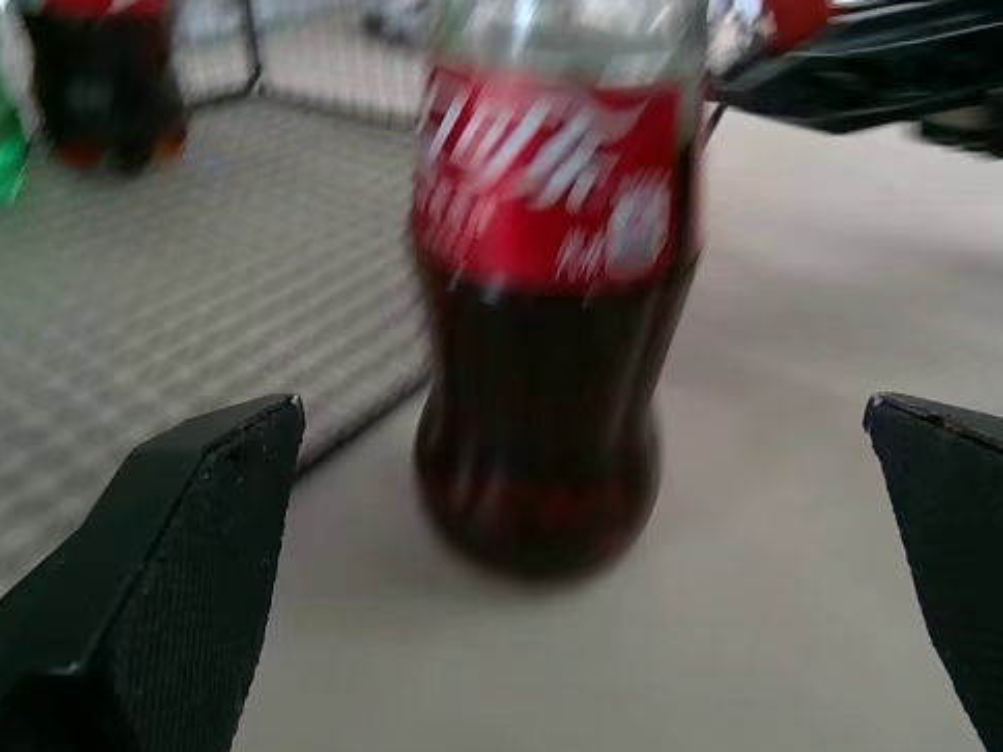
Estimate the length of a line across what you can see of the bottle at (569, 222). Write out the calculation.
Physical size: about 5.4 cm
Opposite edges: (411, 217), (697, 226)
Size in pixels = sqrt((697 - 411)^2 + (226 - 217)^2) = 286 px
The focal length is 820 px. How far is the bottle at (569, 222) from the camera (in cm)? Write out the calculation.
Distance from the camera = focal length * physical size / size in pixels = 820 * 5.4 / 286 = 15.5 cm
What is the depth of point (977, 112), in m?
0.217
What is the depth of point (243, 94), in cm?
47.0
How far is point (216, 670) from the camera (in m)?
0.073
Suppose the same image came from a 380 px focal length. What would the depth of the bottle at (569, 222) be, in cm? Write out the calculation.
Distance from the camera = focal length * physical size / size in pixels = 380 * 5.4 / 286 = 7.2 cm
